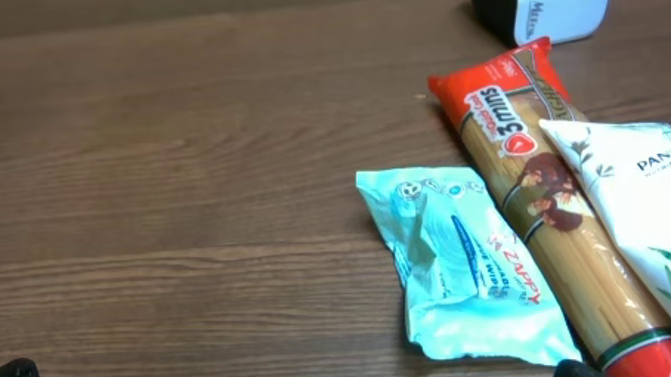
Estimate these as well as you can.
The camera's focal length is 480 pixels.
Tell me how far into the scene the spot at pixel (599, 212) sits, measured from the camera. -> 26.4 cm
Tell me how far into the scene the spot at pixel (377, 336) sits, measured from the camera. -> 25.4 cm
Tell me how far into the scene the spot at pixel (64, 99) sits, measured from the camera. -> 45.1 cm
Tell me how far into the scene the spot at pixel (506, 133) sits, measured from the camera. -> 32.2 cm
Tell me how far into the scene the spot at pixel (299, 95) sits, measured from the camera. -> 43.6 cm
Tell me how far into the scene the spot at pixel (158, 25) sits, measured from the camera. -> 56.8 cm
